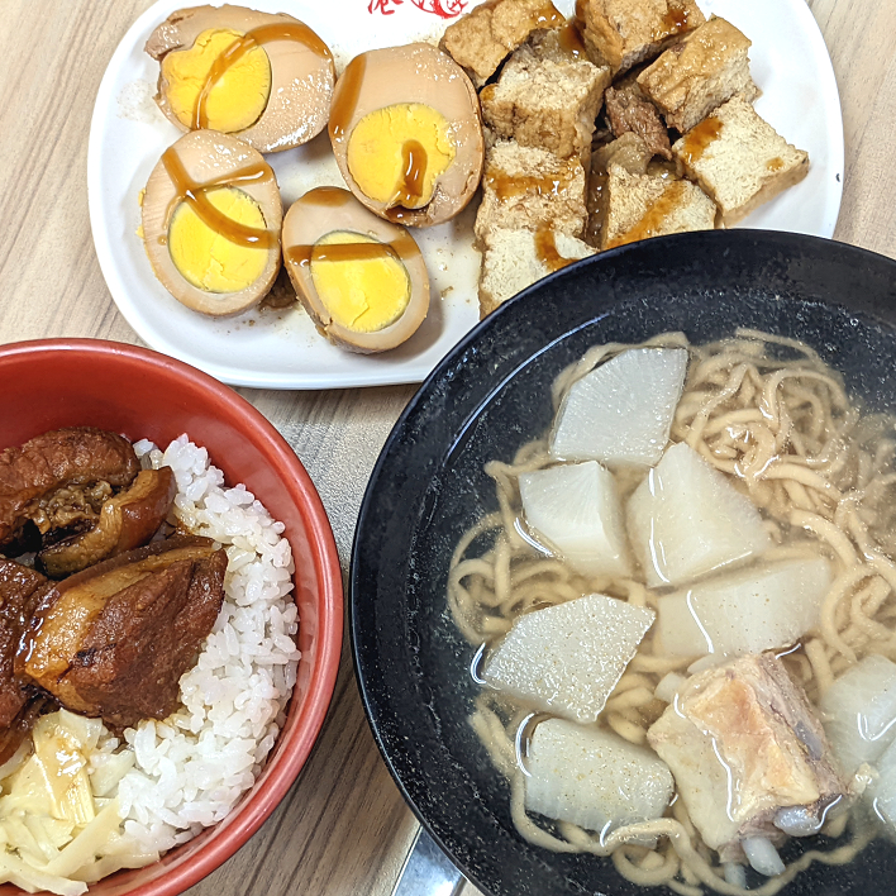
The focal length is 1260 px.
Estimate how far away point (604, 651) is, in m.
0.321
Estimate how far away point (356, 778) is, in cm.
37.3
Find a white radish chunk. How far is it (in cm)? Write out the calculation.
Pixel: (744, 610)
Edge pixels: (656, 634), (830, 585)
Size in pixels = √((830 − 656)² + (634 − 585)²) = 181 px
Actual size ≈ 4.6 cm
Distance = focal length × actual size ÷ size in pixels = 1260 × 4.6 ÷ 181 = 32.0 cm
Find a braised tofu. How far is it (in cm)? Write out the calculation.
Pixel: (738, 160)
Edge pixels: (682, 137), (795, 182)
Size in pixels = √((795 − 682)² + (182 − 137)²) = 122 px
Actual size ≈ 3.8 cm
Distance = focal length × actual size ÷ size in pixels = 1260 × 3.8 ÷ 122 = 39.2 cm
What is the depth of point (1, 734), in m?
0.314
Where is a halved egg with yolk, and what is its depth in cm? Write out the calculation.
Pixel: (213, 223)
Edge pixels: (203, 130), (223, 315)
Size in pixels = √((223 − 203)² + (315 − 130)²) = 186 px
Actual size ≈ 5.9 cm
Distance = focal length × actual size ÷ size in pixels = 1260 × 5.9 ÷ 186 = 40.0 cm
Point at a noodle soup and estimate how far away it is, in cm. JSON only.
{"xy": [725, 599], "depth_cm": 32.0}
